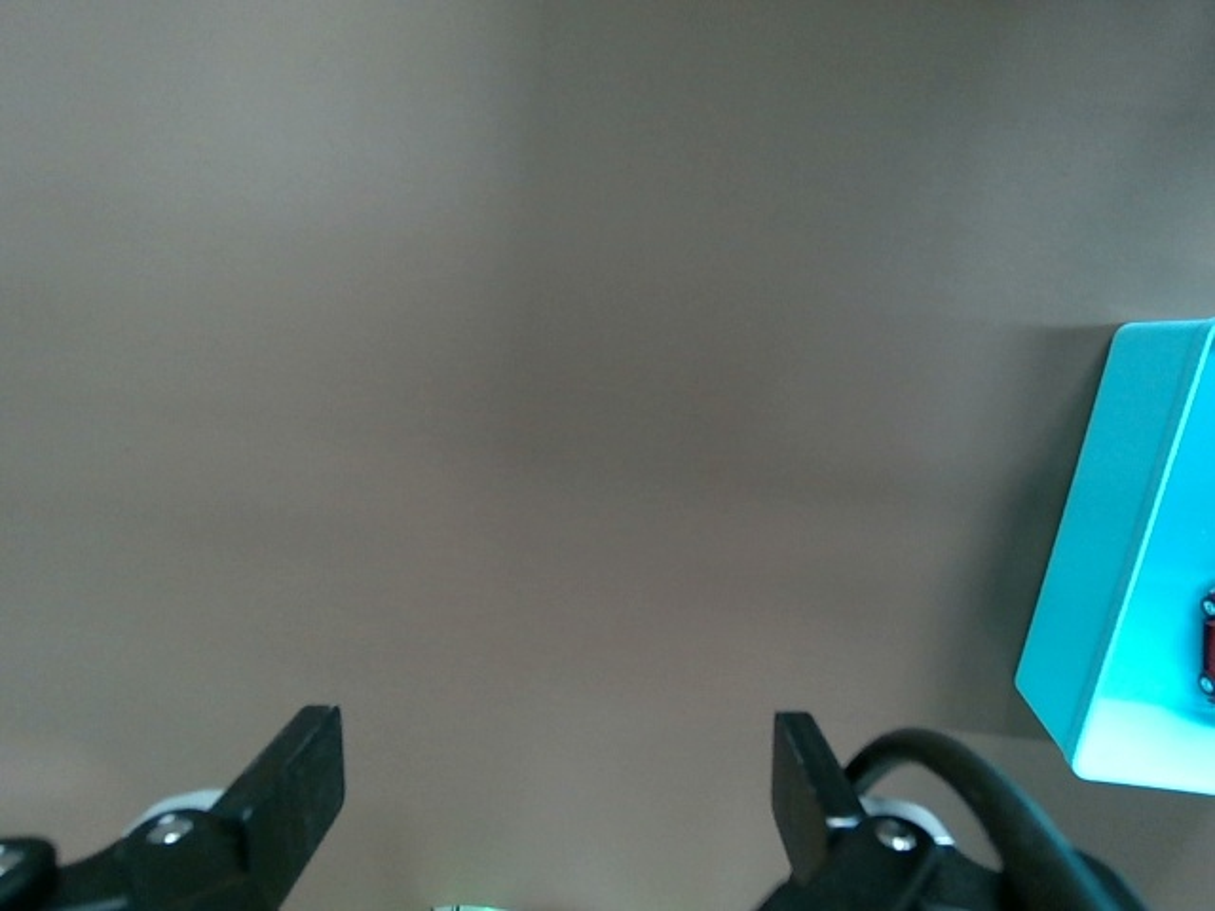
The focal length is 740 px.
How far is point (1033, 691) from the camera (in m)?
0.55
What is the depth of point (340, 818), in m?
0.64
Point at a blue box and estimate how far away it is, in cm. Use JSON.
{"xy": [1094, 684], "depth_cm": 46.4}
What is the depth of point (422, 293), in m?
0.53
